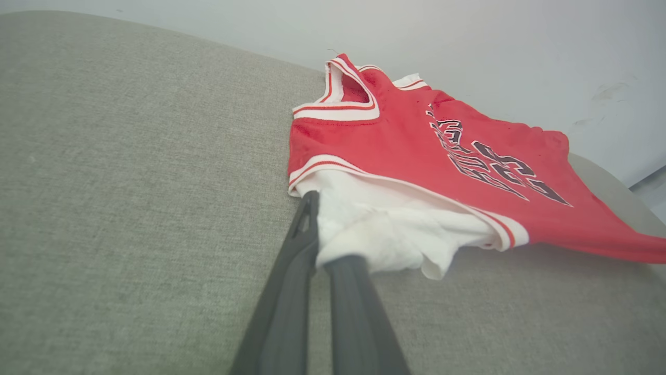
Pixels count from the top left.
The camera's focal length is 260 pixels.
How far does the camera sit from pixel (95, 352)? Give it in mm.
Around 101mm
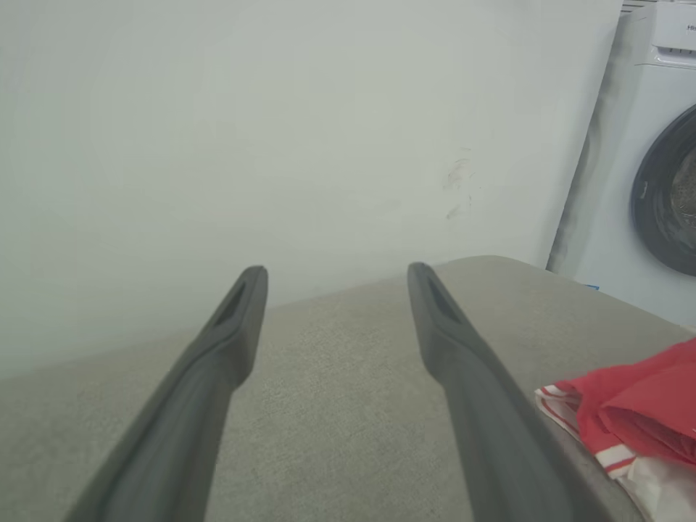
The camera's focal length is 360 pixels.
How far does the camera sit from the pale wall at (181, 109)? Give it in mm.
Around 460mm
